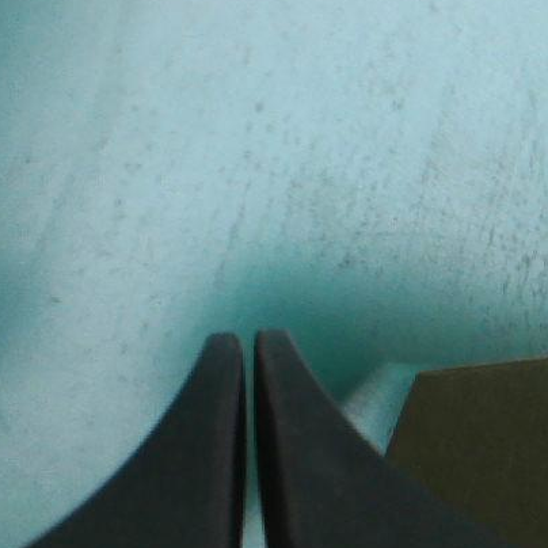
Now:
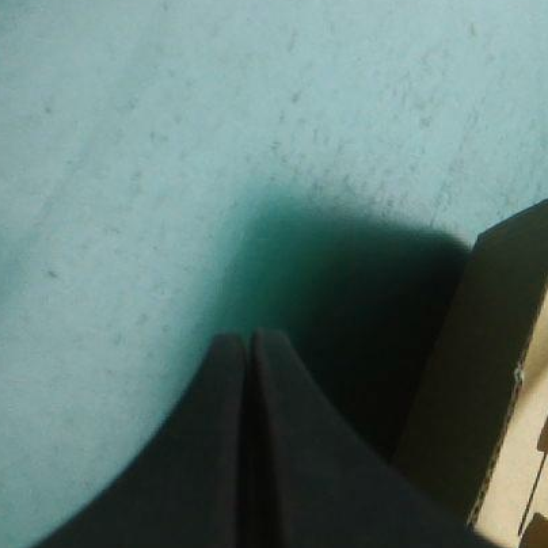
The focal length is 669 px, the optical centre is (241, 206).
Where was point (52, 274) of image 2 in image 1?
[54, 300]
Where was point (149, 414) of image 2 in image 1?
[164, 410]
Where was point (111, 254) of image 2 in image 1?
[105, 274]
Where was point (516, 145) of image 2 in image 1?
[501, 109]
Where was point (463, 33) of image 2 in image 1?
[424, 13]
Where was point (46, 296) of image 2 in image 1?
[52, 319]
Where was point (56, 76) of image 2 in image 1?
[31, 130]
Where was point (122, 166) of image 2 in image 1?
[103, 196]
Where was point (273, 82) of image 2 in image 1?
[234, 96]
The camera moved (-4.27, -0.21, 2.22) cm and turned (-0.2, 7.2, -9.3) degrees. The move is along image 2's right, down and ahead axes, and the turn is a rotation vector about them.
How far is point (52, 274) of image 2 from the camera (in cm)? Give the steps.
Same point in image 1: (54, 300)
Lens distortion: small
Corrected for the turn = (54, 300) rotated by (0.2, -7.2, 9.3) degrees = (-53, 262)
Disparity in x = -53 - 52 = -105 px
Pixels from centre = -53 - 241 = -294 px
Depth = (focal length * move right - pixels from centre * move ahead) / disparity = (669 * (-4.27) - (-294) * 2.22) / (-105) = (-2856.63 - (-652.68)) / (-105) = -2203.95 / (-105) = 21.0 cm
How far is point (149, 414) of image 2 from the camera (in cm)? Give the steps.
Same point in image 1: (164, 410)
Lens distortion: small
Corrected for the turn = (164, 410) rotated by (0.2, -7.2, 9.3) degrees = (45, 390)
Disparity in x = 45 - 149 = -104 px
Pixels from centre = 45 - 241 = -196 px
Depth = (focal length * move right - pixels from centre * move ahead) / disparity = (669 * (-4.27) - (-196) * 2.22) / (-104) = (-2856.63 - (-435.12)) / (-104) = -2421.51 / (-104) = 23.3 cm
